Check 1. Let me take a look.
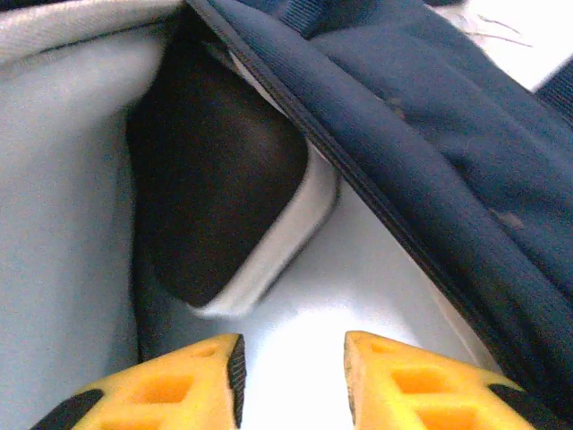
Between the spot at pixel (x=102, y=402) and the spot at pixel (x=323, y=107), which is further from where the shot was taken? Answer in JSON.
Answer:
{"answer": "spot at pixel (x=323, y=107)"}
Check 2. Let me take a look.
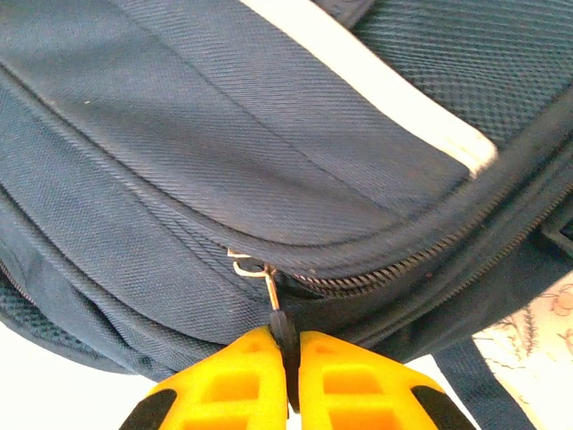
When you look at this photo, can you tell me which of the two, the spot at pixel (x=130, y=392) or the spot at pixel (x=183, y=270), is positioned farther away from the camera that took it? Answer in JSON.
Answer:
{"answer": "spot at pixel (x=130, y=392)"}
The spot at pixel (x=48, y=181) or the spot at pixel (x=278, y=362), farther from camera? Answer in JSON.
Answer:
{"answer": "spot at pixel (x=48, y=181)"}
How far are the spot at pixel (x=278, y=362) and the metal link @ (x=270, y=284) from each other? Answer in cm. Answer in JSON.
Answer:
{"answer_cm": 1.9}
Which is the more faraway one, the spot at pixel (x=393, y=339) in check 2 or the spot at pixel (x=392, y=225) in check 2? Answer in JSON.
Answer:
{"answer": "spot at pixel (x=393, y=339) in check 2"}
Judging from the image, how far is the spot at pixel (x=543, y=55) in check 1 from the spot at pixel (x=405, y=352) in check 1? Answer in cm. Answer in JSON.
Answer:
{"answer_cm": 13.4}
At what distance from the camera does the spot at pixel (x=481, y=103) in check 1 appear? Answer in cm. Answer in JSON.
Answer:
{"answer_cm": 9.9}
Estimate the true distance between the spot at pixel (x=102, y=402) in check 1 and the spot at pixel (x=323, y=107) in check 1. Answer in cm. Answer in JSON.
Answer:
{"answer_cm": 8.3}
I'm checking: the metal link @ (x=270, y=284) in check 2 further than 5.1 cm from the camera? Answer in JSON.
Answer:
{"answer": true}
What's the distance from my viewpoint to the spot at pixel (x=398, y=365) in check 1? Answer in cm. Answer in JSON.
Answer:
{"answer_cm": 7.1}
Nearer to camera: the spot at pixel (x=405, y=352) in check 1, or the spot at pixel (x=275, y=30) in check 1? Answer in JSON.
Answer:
{"answer": "spot at pixel (x=405, y=352) in check 1"}
